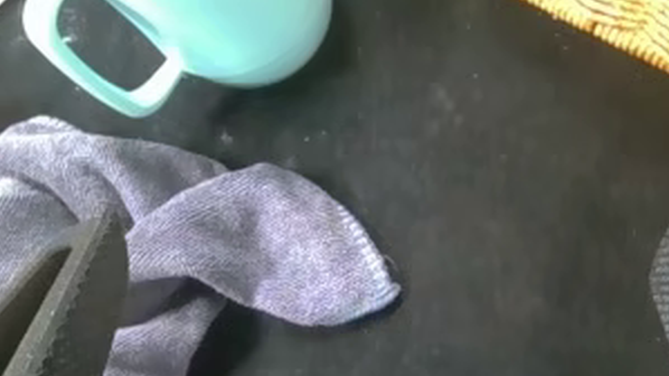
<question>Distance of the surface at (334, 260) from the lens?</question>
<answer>25.6 cm.</answer>
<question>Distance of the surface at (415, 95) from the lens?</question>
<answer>27.9 cm.</answer>
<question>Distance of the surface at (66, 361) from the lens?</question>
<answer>9.3 cm.</answer>
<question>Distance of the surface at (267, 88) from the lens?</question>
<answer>29.9 cm.</answer>
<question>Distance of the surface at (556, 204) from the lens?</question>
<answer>24.9 cm.</answer>
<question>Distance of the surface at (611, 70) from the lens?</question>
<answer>25.9 cm.</answer>
